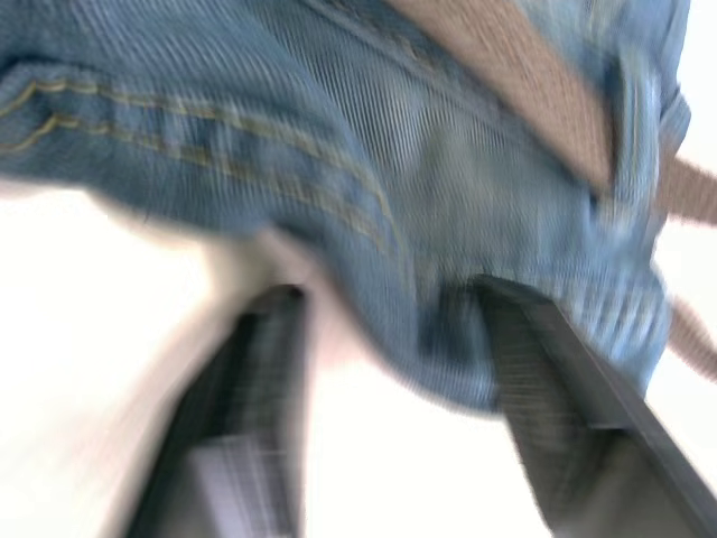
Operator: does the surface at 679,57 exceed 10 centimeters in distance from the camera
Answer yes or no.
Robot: Yes.
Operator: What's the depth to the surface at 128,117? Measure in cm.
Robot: 6.7
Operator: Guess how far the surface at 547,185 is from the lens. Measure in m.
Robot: 0.122
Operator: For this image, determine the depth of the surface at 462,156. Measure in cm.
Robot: 11.0
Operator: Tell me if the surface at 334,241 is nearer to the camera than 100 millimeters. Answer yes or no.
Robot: Yes.
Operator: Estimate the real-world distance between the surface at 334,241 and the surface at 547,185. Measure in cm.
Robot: 7.2
